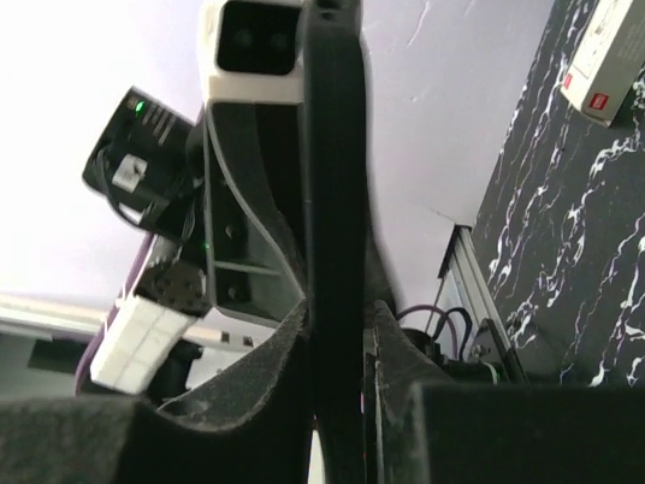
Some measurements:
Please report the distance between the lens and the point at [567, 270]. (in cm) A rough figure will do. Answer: The point at [567, 270] sits about 44 centimeters away.
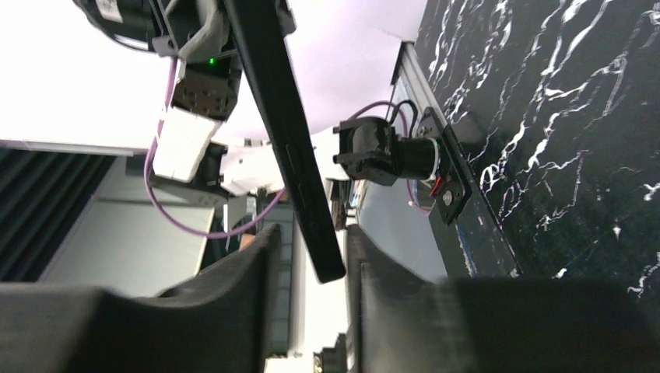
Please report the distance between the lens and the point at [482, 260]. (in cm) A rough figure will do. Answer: The point at [482, 260] sits about 38 centimeters away.
